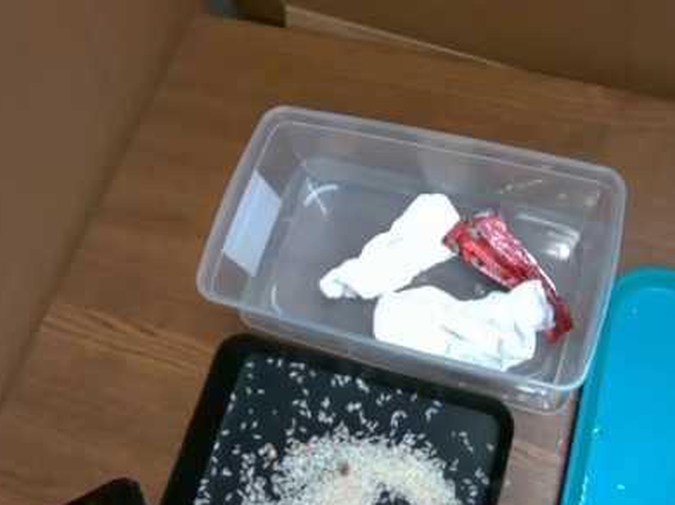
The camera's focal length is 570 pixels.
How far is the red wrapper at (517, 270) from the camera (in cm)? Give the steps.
True span: about 13.2 cm
Edges: (462, 220), (572, 320)
Apparent span = sqrt((572 - 462)^2 + (320 - 220)^2) = 149 px
Distance = focal length * true span / apparent span = 570 * 13.2 / 149 = 50.5 cm
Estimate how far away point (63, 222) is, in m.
0.568
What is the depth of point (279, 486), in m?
0.497
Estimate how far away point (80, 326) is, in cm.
56.3
